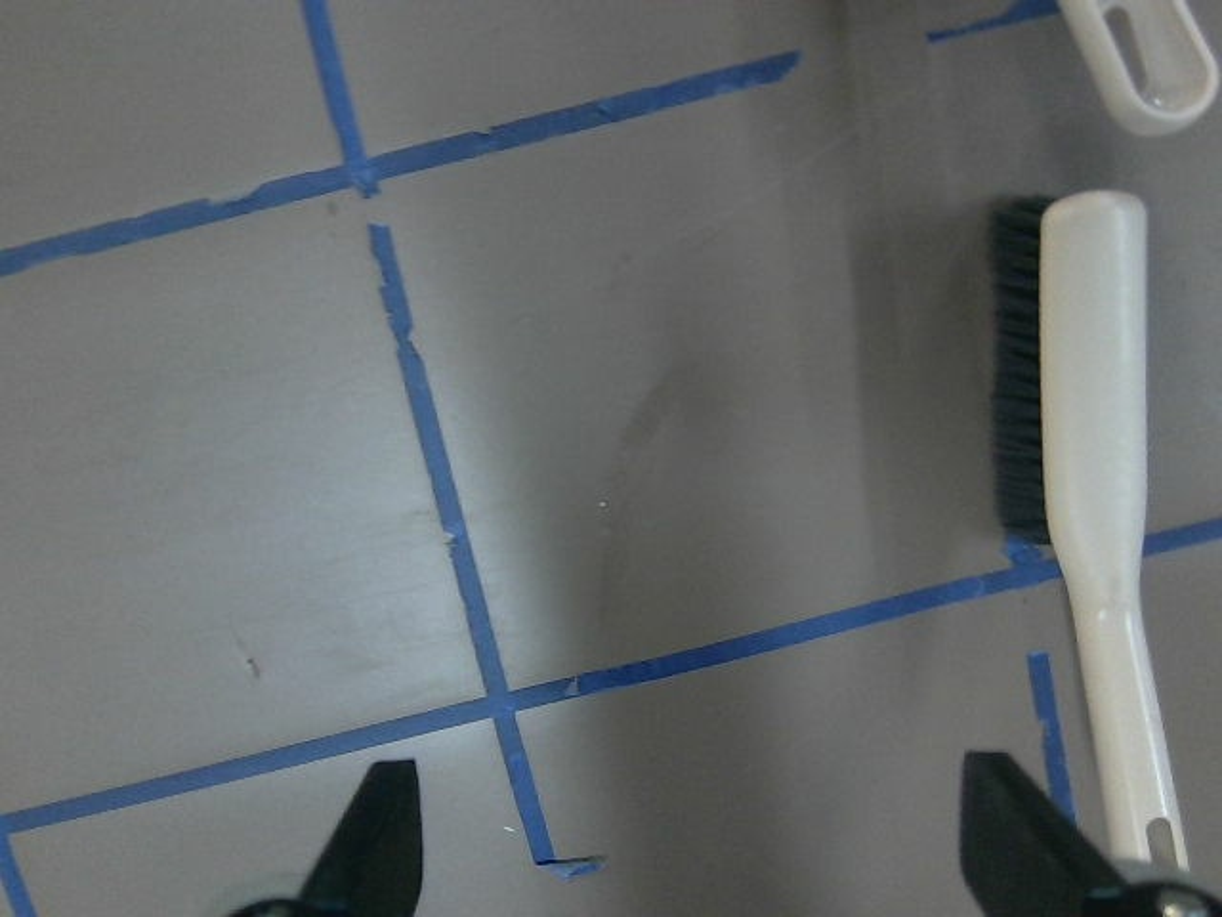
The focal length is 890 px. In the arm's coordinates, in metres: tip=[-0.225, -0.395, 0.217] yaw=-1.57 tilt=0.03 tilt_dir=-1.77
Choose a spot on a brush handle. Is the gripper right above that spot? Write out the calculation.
Brush handle: pixel (1093, 234)
Spot straight below the gripper: (634, 531)
Error right in the picture ≈ 0.164 m
Error up in the picture ≈ 0.117 m
Picture right, in the arm's axes = (cos(yaw), sin(yaw)) = (cos(-1.57), sin(-1.57)) = (0.001, -1.000)
Picture up, in the arm's axes = (-sin(yaw), cos(yaw)) = (1.000, 0.001)
Move = error right · picture right + error up · picture up = 0.164 · (0.001, -1.000) + 0.117 · (1.000, 0.001) = (0.117, -0.164) m
Goal = tip + move = (-0.225, -0.395) + (0.117, -0.164) = (-0.108, -0.559) m
Distance to move = √(0.117² + (-0.164)²) = 0.201 m
Lined up (within 0.02 m)? 0.201 ≥ 0.02, so no
